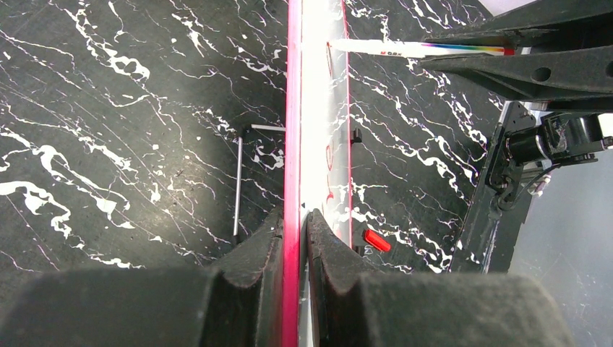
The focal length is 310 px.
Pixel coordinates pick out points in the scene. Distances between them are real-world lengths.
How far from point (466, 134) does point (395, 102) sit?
157mm

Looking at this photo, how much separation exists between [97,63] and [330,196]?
0.308 m

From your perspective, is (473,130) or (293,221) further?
(473,130)

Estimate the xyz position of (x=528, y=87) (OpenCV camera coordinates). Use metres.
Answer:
(0.151, -0.060, 0.205)

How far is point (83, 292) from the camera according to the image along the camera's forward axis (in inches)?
1.29

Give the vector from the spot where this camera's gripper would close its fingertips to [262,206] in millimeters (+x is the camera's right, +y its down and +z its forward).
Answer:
(-45, 19, 239)

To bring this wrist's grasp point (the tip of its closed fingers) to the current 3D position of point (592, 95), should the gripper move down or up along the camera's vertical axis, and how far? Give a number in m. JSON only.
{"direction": "up", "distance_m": 0.061}

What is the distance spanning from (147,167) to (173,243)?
9.0cm

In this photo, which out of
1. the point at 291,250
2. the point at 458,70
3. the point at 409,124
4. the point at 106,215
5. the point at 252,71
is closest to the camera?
the point at 291,250

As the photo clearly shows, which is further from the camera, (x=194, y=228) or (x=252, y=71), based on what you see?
(x=252, y=71)

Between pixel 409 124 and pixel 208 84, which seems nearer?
pixel 208 84

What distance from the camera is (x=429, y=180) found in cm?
49.8

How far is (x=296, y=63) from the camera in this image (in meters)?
0.138

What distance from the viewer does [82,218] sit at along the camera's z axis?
31.5 cm

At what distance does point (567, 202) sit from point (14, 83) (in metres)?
0.911

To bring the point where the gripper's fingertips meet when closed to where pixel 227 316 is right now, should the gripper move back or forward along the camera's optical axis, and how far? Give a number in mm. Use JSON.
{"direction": "back", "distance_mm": 108}

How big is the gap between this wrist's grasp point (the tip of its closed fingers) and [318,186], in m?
0.026

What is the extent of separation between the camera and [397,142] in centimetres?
48.6

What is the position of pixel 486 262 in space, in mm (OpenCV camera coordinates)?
(311, 144, 517)

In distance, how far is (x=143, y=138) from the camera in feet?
1.143

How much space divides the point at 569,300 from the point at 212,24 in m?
0.786

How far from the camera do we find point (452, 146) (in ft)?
1.733

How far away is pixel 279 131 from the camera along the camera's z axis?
412 mm

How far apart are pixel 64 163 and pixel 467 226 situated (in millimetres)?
562

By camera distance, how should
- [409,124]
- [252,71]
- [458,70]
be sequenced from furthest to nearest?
[409,124] → [252,71] → [458,70]

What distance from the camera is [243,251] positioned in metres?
0.090

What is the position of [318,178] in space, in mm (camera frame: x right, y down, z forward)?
(10, 1, 169)
